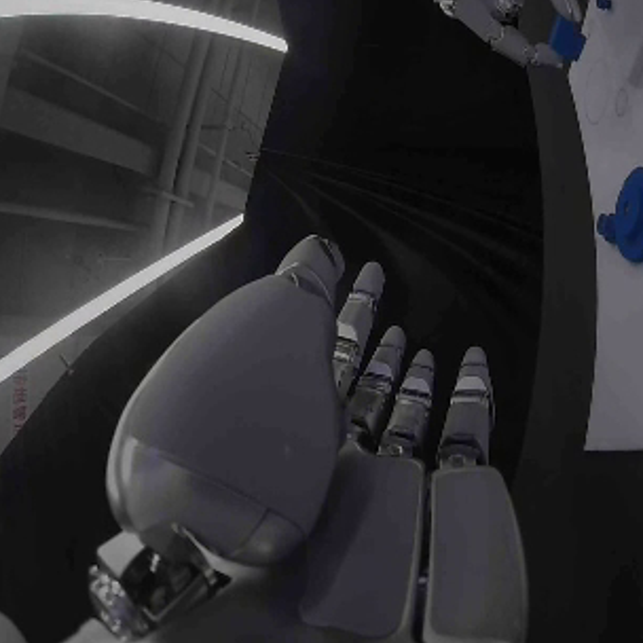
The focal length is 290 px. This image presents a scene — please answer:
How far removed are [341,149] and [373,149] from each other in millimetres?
153

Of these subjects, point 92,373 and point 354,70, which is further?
point 354,70

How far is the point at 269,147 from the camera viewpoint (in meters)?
1.378

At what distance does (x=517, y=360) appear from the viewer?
0.792 meters

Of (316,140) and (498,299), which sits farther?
(316,140)

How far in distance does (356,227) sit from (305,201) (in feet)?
0.896

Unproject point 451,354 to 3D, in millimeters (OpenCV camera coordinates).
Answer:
(409, 91, 882)

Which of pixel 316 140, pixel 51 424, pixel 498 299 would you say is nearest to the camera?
pixel 51 424

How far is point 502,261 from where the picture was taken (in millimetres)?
899

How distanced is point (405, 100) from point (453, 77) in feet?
0.756

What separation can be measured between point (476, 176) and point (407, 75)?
0.471 metres

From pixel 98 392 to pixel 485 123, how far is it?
1.568 m

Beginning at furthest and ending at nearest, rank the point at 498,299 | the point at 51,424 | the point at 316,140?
the point at 316,140
the point at 498,299
the point at 51,424

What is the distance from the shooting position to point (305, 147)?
1.312 m

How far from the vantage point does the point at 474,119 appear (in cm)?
96.6

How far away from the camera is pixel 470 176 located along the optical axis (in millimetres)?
1009

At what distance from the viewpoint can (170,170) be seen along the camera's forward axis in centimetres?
219.2

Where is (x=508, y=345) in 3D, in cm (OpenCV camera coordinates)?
(57.8, 7.8, 81.4)

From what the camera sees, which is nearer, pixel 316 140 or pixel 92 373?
pixel 92 373

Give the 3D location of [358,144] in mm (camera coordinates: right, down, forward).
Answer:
(184, -631, 1213)

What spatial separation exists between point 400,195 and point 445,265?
0.983 ft

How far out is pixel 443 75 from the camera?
3.224 feet

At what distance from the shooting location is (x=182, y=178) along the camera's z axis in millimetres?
2343
